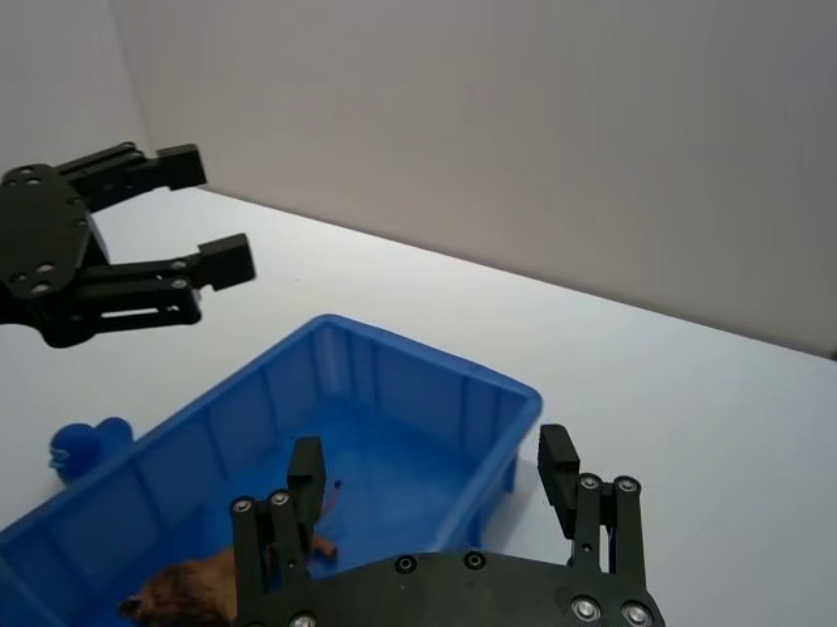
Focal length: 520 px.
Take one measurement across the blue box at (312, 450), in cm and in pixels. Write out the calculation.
Actual size ≈ 26.4 cm
Edges: (32, 512), (540, 400)
Size in the image = √((540 − 32)² + (512 − 400)²) = 520 px
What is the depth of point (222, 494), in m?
0.326
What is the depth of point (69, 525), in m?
0.250
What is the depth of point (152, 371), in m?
0.451
